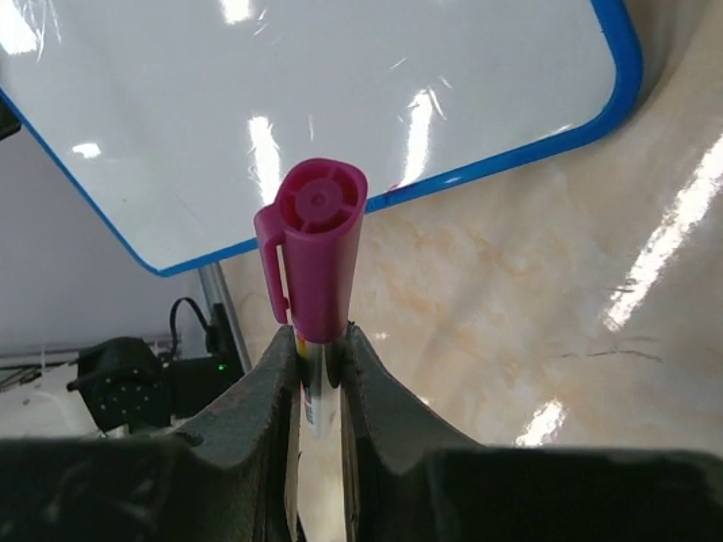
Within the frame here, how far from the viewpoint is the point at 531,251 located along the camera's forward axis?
0.181 m

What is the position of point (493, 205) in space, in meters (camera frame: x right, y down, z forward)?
(0.048, -0.024, 0.196)

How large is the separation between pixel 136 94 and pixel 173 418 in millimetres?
369

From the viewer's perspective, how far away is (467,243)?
211 millimetres

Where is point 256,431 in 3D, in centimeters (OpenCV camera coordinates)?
(-1.6, 2.5, 8.1)

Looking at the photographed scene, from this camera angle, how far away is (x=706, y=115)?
0.128 meters

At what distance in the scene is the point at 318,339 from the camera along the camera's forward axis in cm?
11.1

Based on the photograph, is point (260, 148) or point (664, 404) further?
point (260, 148)

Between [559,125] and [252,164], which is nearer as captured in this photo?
[559,125]

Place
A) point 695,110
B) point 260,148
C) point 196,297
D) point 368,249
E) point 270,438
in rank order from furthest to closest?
point 196,297
point 368,249
point 260,148
point 695,110
point 270,438

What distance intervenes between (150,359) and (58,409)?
0.302 ft

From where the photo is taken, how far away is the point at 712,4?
0.410ft

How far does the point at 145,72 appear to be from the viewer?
24.4 centimetres

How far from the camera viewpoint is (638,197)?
0.475 ft

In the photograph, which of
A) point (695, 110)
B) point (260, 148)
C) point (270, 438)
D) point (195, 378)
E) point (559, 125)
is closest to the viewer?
point (270, 438)

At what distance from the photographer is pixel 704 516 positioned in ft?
0.109

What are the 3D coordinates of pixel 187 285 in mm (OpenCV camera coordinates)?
(-280, 23, 843)

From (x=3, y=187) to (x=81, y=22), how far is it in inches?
20.58

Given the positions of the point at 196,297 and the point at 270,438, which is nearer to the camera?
the point at 270,438

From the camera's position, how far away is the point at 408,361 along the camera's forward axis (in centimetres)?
25.7

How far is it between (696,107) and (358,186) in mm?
99

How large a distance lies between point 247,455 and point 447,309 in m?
0.167

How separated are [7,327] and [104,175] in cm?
62.9
